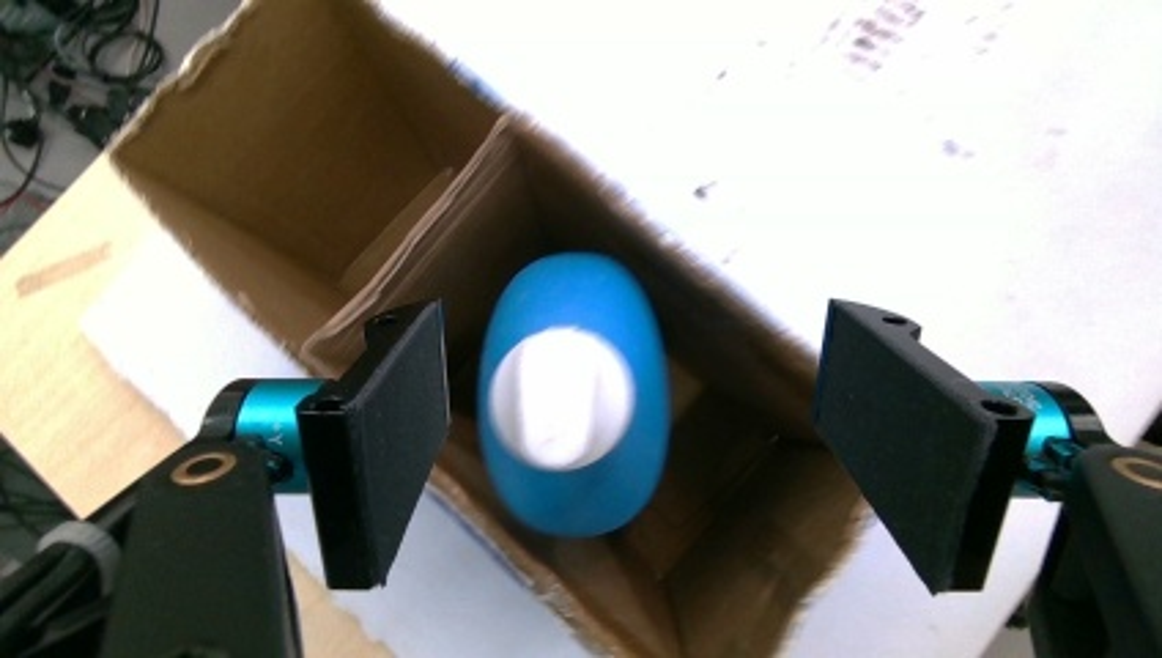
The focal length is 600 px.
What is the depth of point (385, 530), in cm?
8.0
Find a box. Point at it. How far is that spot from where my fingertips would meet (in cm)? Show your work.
Where the fingertips would meet: at (631, 368), depth ≈ 11.4 cm
Box: at (357, 193), depth ≈ 30.7 cm
Ahead = object depth − fingertip depth = 30.7 − 11.4 = 19.3 cm
Right of the fingertips ≈ -12.5 cm
Down from the fingertips ≈ -7.8 cm
Total distance = √(ahead² + right² + down²) = √(19.3² + (-12.5)² + (-7.8)²) = 24.3 cm
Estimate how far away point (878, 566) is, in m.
0.304
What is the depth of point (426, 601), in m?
0.311
